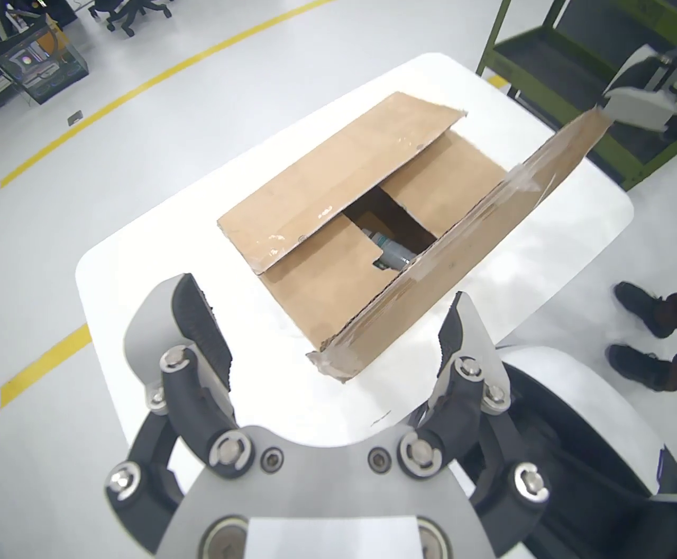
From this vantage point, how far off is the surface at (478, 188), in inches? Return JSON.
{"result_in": 11.4}

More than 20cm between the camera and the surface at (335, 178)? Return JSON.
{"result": true}

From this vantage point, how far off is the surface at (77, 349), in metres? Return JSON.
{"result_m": 1.068}

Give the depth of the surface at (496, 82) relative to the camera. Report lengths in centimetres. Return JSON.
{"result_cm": 139.7}

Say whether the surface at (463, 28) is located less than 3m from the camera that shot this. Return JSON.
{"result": true}

